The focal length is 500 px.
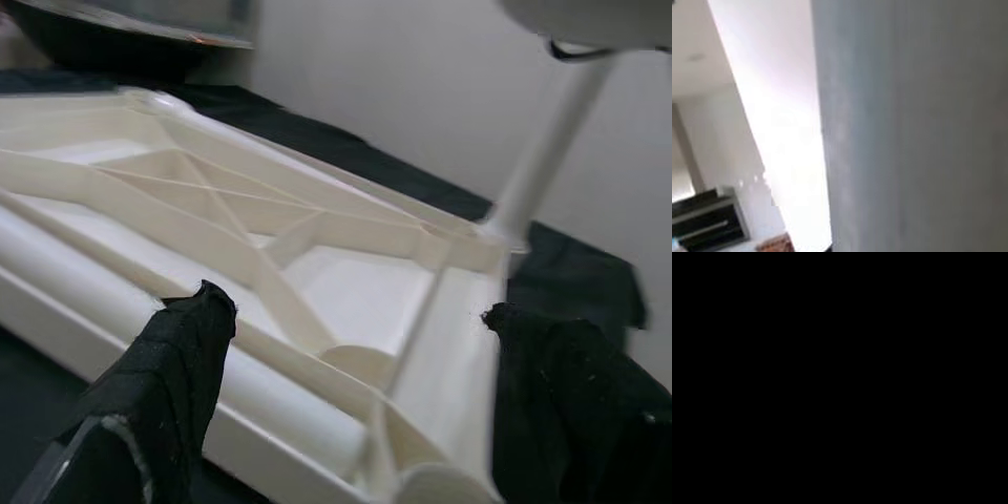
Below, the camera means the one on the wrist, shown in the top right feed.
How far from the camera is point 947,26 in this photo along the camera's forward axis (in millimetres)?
47

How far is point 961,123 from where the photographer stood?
4.8 cm

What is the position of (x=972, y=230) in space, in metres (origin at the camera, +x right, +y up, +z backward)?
(0.013, -0.011, -0.049)

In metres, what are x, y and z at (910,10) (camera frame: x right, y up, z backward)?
(0.007, 0.011, -0.049)

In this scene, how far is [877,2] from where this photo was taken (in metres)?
0.05

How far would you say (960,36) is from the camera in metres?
0.05

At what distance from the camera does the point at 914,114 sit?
5.0cm

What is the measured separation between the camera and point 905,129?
5.1cm

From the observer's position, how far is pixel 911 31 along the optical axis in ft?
0.16

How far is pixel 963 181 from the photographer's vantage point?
0.160 feet

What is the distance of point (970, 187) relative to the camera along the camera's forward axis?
0.05m

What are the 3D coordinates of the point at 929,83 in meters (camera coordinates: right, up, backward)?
(0.009, 0.004, -0.049)
